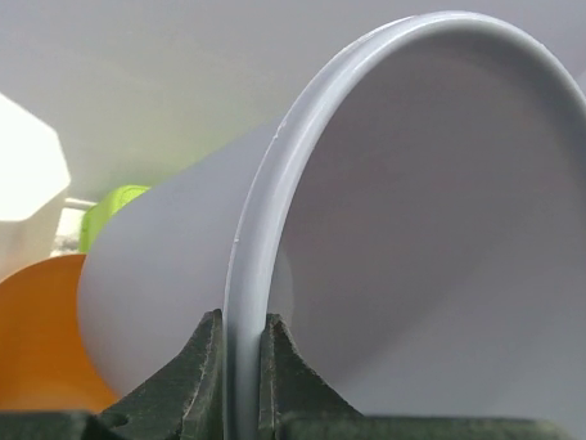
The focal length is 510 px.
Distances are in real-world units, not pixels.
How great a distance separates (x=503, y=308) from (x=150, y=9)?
53.2 cm

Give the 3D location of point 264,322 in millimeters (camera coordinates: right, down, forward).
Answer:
(-7, 26, 128)

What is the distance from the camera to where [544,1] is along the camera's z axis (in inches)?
31.26

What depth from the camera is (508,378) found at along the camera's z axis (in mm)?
280

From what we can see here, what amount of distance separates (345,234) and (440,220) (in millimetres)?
54

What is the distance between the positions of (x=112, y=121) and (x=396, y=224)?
54.3 centimetres

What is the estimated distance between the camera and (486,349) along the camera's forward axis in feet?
0.94

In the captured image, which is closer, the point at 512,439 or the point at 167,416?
the point at 512,439

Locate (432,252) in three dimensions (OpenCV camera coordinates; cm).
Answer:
(8.0, 1.9, 29.4)

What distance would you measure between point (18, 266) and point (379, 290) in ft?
0.97

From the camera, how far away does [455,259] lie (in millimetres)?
294

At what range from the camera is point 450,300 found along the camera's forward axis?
29.5cm

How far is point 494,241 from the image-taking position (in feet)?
0.95

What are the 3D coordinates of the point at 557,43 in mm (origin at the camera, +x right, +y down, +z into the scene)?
(433, -288, 865)

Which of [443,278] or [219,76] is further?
[219,76]

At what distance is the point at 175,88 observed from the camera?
0.70 meters

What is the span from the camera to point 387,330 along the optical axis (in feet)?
0.98

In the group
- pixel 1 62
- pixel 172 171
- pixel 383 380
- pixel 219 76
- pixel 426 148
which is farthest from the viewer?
pixel 172 171

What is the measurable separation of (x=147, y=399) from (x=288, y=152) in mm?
79

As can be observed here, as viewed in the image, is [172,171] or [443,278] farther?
[172,171]

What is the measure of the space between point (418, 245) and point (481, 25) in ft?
0.43

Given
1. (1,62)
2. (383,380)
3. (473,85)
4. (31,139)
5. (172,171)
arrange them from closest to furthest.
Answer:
(473,85)
(383,380)
(31,139)
(1,62)
(172,171)

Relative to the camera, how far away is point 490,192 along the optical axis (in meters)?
0.28
